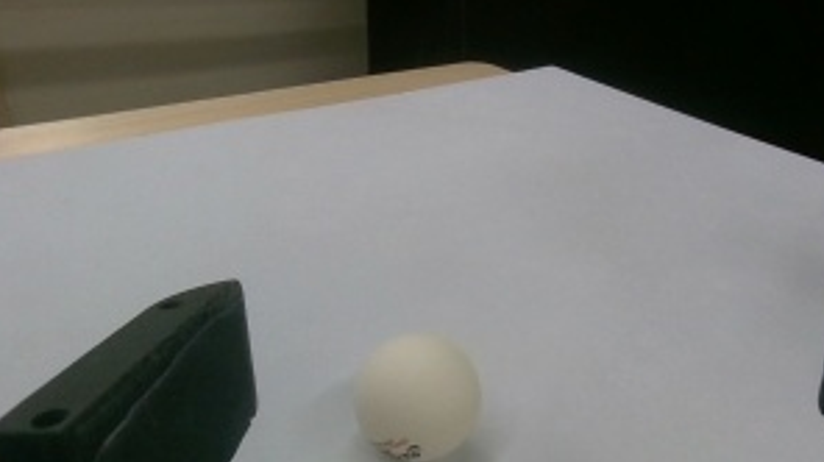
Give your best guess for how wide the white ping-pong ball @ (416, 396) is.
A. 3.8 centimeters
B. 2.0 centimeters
A

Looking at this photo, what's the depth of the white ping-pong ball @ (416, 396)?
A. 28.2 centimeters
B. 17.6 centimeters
B

